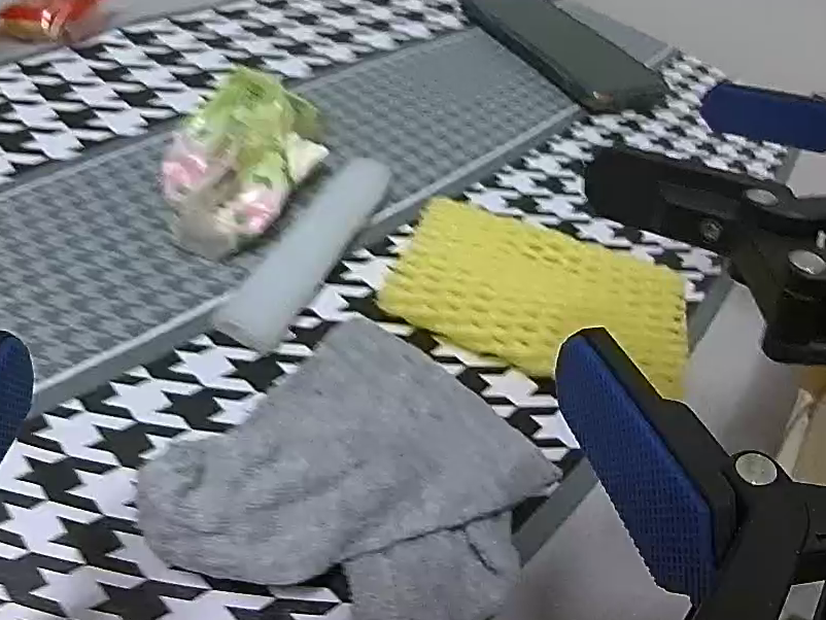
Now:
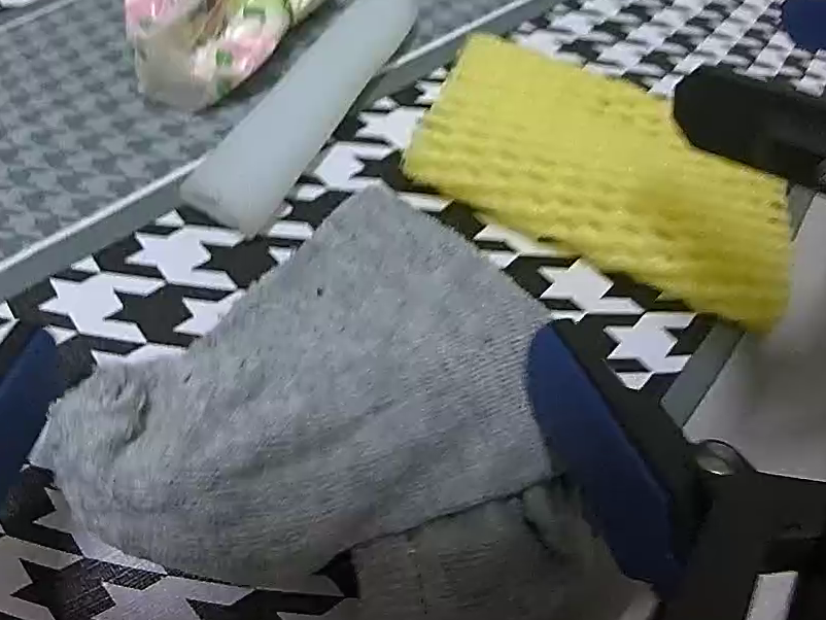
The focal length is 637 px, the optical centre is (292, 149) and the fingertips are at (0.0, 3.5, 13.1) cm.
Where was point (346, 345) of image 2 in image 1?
[335, 424]
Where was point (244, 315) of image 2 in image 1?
[263, 409]
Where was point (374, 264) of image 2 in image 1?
[356, 369]
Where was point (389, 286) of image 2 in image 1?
[367, 384]
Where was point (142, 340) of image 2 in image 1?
[185, 426]
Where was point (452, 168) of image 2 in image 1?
[415, 303]
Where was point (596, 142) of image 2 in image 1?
[528, 280]
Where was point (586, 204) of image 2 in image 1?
[517, 327]
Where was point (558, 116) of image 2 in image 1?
[499, 261]
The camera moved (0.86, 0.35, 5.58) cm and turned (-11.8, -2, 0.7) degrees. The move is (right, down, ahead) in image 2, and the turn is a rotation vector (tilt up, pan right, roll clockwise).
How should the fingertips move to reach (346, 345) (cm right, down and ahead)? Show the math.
Same point in image 1: (335, 424)
Lens distortion: too large to triangulate
Depth by eye ~ 11.1 cm
Right of the camera ~ 1.0 cm
Down from the camera ~ 3.6 cm
Offset = (right, down, depth) - fingertips = (1.0, 3.6, 11.1) - (0.0, 3.5, 13.1) = (1.0, 0.1, -2.0) cm
Would the fingertips close on that exact spot? yes
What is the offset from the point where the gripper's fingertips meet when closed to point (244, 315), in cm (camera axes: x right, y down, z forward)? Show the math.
Same point in image 1: (263, 409)
Lens distortion: too large to triangulate
Depth by eye ~ 12.6 cm
Right of the camera = (x - centre x) * depth / focal length = (244 - 292) * 12.6 / 637 = -0.9 cm
Down from the camera = (y - centre y) * depth / focal length = (315 - 149) * 12.6 / 637 = 3.3 cm
Offset = (right, down, depth) - fingertips = (-0.9, 3.3, 12.6) - (0.0, 3.5, 13.1) = (-0.9, -0.2, -0.5) cm
Would the fingertips close on that exact spot? yes
